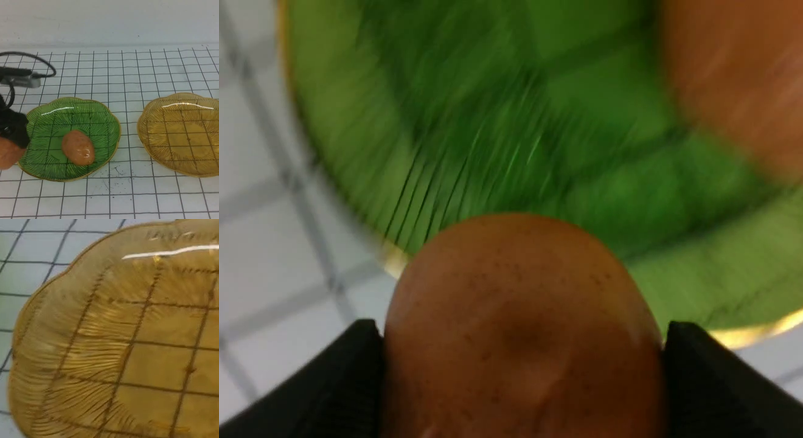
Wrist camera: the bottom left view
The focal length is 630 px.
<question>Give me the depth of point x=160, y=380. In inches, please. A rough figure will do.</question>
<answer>Roughly 17 in</answer>
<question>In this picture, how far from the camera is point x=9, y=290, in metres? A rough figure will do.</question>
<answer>Roughly 0.55 m</answer>
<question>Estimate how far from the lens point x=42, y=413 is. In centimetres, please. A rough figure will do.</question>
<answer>Roughly 43 cm</answer>
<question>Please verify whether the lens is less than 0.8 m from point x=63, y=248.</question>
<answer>Yes</answer>
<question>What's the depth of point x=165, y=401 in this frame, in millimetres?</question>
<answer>Roughly 432 mm</answer>
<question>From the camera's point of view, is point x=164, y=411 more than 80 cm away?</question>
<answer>No</answer>
